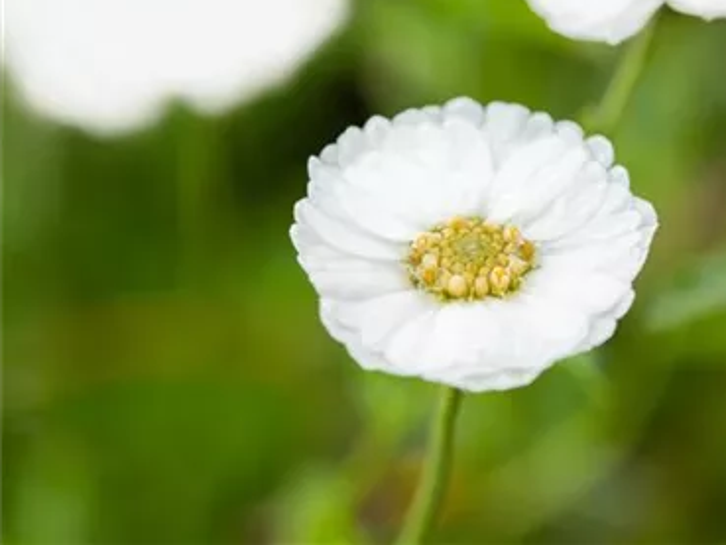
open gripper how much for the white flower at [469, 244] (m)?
0.016

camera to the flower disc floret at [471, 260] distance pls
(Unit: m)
0.126

